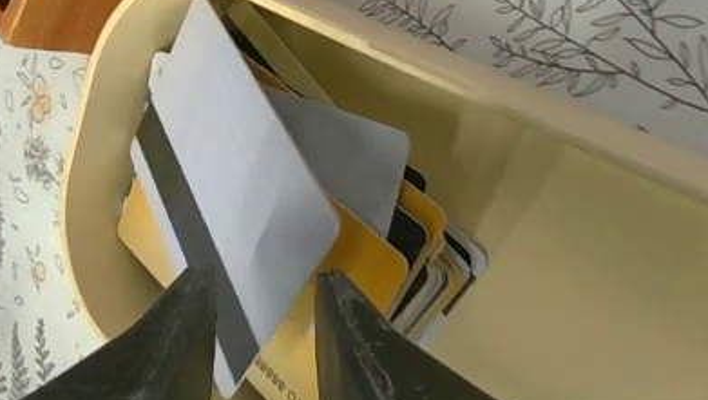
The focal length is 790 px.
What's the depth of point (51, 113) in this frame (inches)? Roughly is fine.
approximately 11 inches
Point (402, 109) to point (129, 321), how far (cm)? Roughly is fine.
approximately 9 centimeters
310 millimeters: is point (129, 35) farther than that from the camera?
no
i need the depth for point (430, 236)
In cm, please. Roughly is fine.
approximately 16 centimeters
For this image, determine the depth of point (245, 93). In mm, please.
approximately 170 millimeters
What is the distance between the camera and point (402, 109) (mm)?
approximately 188 millimeters
